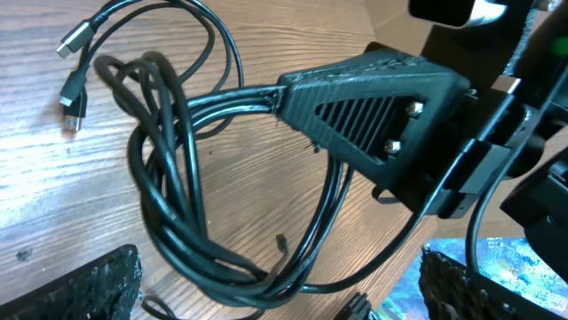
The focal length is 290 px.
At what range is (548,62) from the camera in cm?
16.1

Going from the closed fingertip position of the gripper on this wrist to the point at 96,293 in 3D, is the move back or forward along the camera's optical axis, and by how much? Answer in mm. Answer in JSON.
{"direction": "back", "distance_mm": 22}

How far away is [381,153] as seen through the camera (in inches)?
5.69

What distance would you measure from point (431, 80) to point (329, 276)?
0.409 meters

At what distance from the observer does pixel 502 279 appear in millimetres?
719

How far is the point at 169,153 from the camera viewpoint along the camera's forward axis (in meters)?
0.089

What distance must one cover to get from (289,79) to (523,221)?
0.169 metres

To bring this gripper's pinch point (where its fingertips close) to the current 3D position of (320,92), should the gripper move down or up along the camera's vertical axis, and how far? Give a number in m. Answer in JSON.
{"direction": "up", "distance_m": 0.062}

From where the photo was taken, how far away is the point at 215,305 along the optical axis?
13.19 inches

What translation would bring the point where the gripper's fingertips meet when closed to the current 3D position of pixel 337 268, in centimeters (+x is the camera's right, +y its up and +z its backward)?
(9.0, -14.9, -39.0)

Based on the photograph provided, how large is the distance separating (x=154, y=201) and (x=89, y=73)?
0.286 m

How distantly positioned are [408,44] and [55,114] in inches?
28.71

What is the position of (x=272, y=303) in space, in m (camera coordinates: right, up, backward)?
(-0.005, -0.060, -0.120)

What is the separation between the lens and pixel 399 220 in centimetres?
65.2

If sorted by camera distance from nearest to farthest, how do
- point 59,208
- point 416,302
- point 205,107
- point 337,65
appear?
point 205,107
point 337,65
point 59,208
point 416,302

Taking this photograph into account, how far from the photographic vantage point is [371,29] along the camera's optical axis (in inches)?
29.61

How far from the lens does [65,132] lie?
0.896 feet

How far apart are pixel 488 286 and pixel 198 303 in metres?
0.322

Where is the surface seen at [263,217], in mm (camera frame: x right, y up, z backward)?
(-31, -80, -405)

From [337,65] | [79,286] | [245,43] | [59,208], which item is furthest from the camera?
[245,43]

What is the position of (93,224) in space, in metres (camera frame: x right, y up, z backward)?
(-0.183, -0.061, -0.274)

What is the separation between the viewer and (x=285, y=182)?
1.466 ft

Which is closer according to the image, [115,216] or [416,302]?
[115,216]

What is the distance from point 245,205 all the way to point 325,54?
36.7cm

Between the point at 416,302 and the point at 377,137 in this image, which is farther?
the point at 416,302

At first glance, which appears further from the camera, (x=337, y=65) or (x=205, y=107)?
(x=337, y=65)

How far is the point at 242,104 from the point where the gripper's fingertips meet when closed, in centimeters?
6.0
